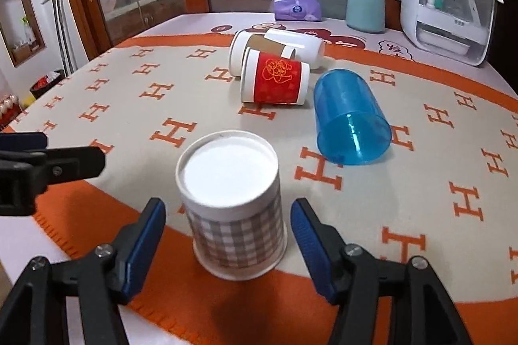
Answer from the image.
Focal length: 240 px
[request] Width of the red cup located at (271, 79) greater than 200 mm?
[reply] No
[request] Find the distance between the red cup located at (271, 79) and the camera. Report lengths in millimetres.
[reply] About 267 mm
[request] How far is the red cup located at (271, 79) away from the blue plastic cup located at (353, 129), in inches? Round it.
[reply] About 4 in
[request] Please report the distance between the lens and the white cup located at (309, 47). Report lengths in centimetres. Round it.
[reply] About 33 cm
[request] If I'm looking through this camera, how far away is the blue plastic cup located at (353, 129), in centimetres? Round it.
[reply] About 21 cm
